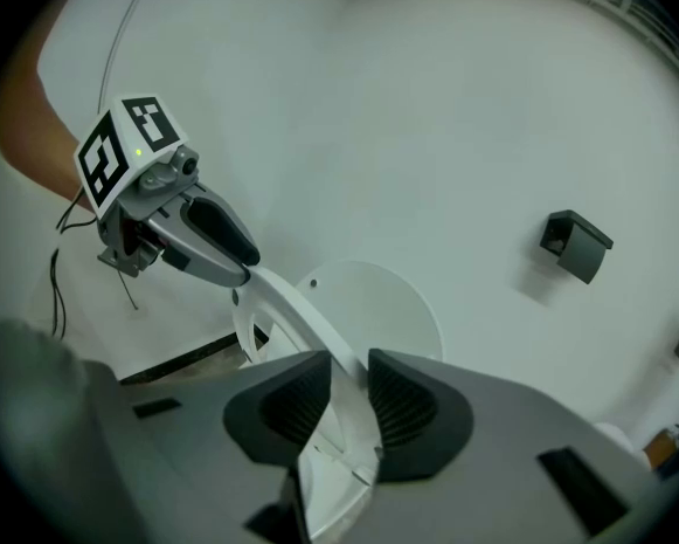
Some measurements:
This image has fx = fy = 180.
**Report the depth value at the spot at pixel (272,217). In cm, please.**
81.0 cm

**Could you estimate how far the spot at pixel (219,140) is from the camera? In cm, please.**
47.7 cm

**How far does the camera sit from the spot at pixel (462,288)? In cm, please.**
46.2 cm

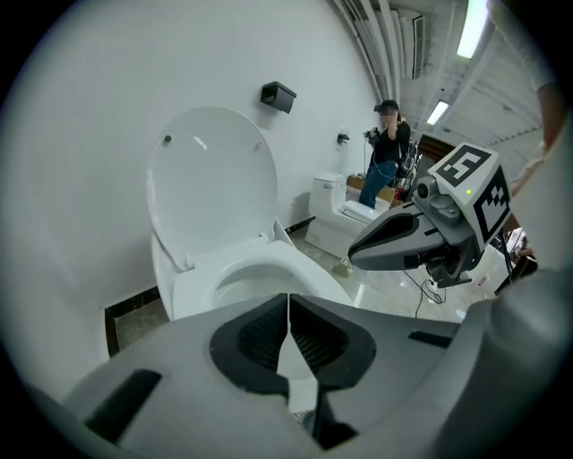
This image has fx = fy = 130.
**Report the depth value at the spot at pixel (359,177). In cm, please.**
209.3 cm

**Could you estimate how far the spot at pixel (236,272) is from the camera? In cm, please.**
35.5 cm

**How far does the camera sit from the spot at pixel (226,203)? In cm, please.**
36.9 cm

